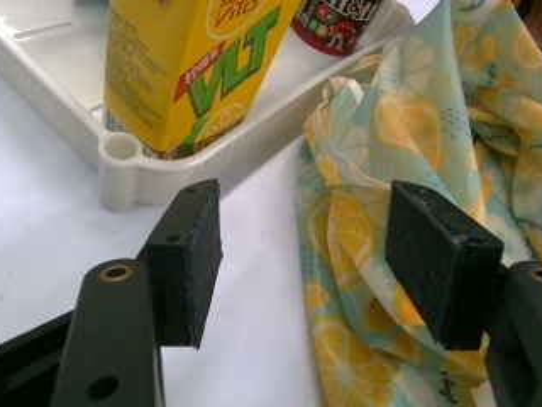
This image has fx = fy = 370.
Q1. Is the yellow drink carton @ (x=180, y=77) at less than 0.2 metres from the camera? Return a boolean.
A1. True

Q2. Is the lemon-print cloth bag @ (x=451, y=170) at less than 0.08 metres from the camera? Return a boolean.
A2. False

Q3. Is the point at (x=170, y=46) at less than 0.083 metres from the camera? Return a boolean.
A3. False

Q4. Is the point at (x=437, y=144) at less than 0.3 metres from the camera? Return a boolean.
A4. True

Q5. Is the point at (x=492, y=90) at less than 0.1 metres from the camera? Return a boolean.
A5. False

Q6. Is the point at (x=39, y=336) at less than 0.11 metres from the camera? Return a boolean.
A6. True

